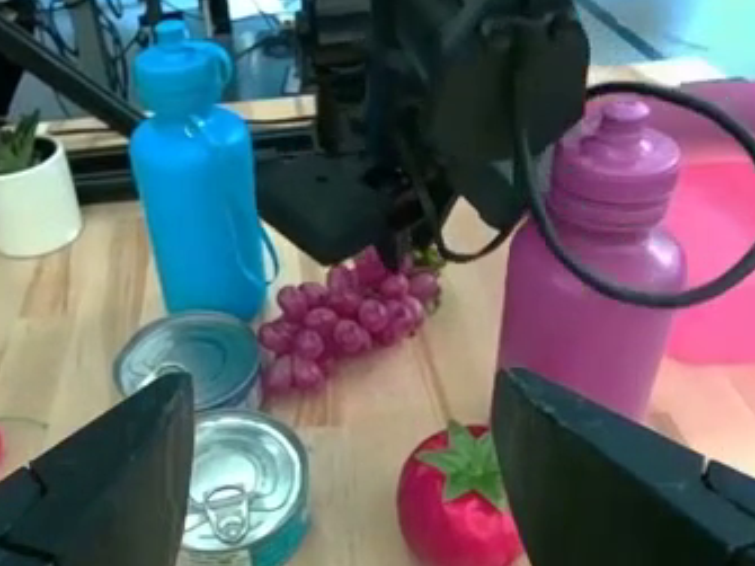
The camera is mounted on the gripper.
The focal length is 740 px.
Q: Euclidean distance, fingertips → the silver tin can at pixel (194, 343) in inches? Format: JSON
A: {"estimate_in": 13.3}
